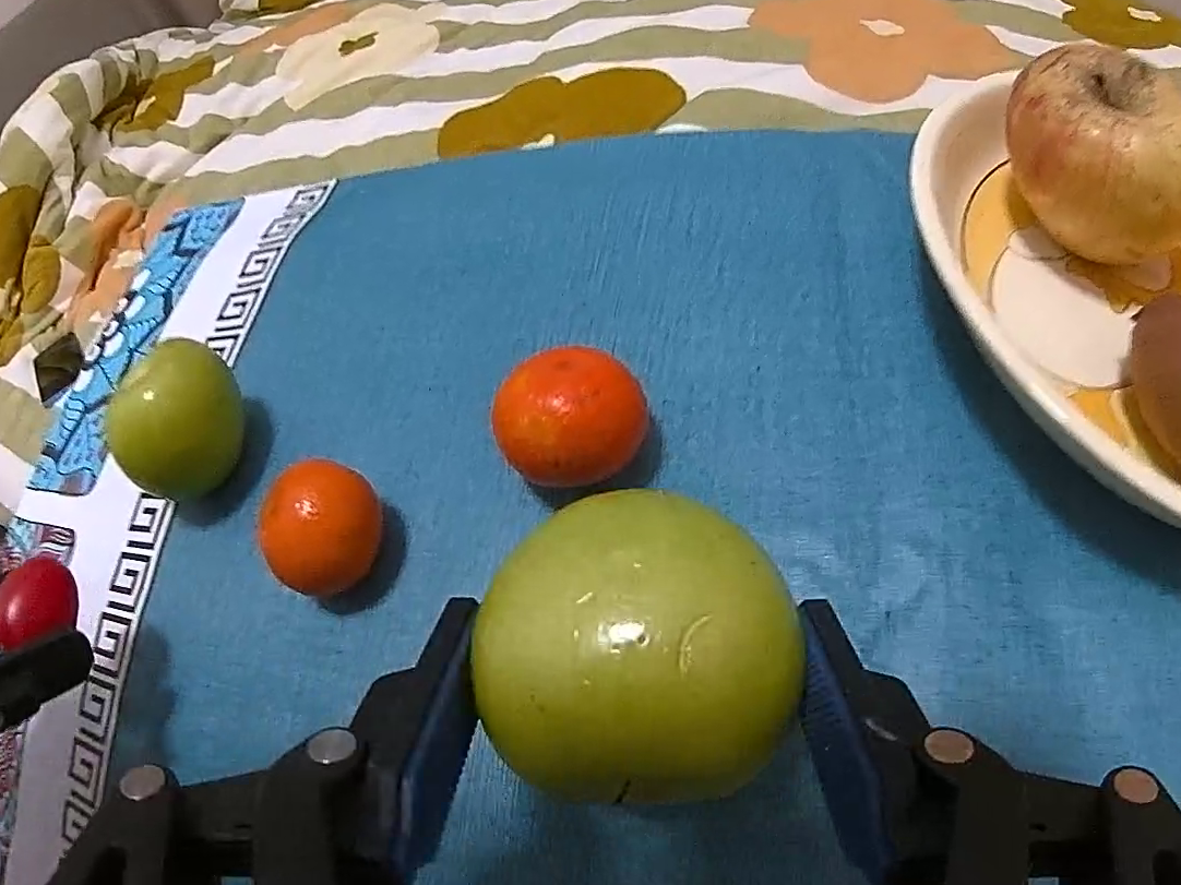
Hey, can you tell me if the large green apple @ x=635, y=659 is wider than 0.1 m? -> no
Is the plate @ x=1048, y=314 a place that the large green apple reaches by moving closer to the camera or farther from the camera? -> farther
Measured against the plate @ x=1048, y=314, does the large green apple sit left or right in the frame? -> left
